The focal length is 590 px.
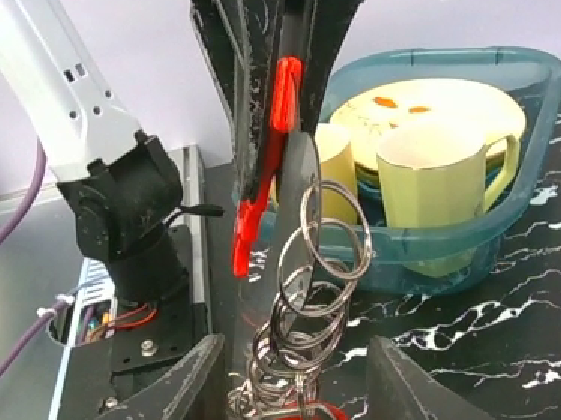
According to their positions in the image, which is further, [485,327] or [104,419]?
[485,327]

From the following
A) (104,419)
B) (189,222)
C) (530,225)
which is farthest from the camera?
(189,222)

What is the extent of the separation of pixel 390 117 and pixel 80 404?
43.8 cm

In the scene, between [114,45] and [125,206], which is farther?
[114,45]

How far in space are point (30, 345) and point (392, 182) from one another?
35.4cm

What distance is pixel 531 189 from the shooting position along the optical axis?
0.429 meters

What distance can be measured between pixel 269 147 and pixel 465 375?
0.292 metres

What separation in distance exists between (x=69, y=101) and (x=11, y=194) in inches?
17.42

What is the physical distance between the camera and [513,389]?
1.253 feet

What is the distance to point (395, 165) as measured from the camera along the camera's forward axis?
1.431 ft

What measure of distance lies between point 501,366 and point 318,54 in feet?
1.019

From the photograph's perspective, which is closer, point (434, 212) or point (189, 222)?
point (434, 212)

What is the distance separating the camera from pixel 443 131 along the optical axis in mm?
458

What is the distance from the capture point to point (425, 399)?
96mm

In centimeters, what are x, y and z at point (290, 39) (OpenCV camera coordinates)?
(0.3, -4.9, 17.5)

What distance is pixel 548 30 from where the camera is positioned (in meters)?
0.794

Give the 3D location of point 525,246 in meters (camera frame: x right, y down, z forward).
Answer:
(0.214, 0.032, 0.503)

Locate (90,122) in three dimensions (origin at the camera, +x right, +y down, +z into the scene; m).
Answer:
(-0.136, -0.062, 0.436)

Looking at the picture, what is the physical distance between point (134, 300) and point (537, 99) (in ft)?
1.488

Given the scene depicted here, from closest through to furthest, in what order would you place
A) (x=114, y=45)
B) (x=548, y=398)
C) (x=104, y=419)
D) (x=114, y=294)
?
(x=104, y=419), (x=548, y=398), (x=114, y=294), (x=114, y=45)

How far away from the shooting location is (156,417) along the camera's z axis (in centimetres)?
8.9

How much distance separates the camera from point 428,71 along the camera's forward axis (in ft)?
2.317

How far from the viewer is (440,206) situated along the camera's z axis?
17.23 inches
